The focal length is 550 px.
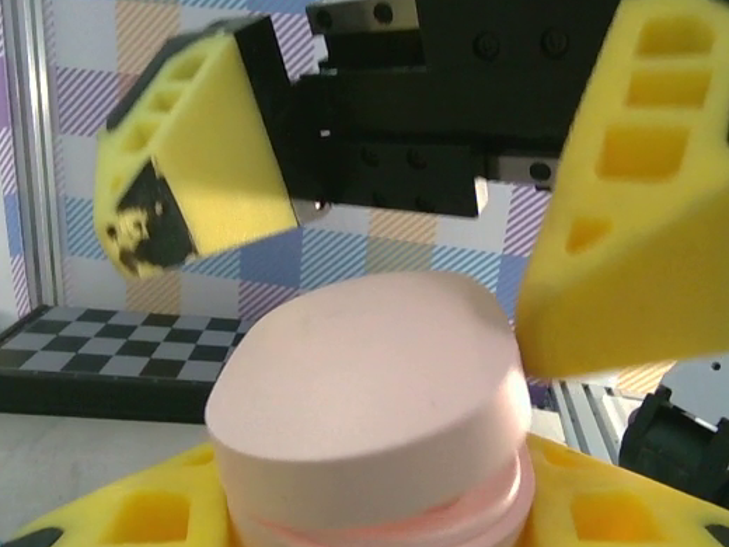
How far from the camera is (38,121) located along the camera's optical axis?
737 mm

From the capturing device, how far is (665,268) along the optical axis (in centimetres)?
6.5

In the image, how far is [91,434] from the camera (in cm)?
54.4

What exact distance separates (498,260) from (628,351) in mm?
650

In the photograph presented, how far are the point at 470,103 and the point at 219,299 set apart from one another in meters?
0.70

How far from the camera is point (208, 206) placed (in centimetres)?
13.5

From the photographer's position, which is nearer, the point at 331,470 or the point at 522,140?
the point at 331,470

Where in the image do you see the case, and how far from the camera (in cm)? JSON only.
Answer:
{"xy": [368, 407], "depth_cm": 5.6}

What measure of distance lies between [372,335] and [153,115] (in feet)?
0.29

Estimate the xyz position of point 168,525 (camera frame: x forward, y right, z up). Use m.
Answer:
(0.069, -0.024, -0.031)

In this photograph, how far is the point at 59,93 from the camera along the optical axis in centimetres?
74.3

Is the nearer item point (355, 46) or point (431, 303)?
point (431, 303)

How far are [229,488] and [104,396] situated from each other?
0.57m

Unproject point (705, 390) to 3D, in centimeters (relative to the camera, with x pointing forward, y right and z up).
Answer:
(37.4, 23.6, -8.1)

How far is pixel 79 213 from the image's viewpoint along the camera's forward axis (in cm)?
79.0

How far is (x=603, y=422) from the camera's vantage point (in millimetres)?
641

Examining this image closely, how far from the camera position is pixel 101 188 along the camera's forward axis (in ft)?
0.39
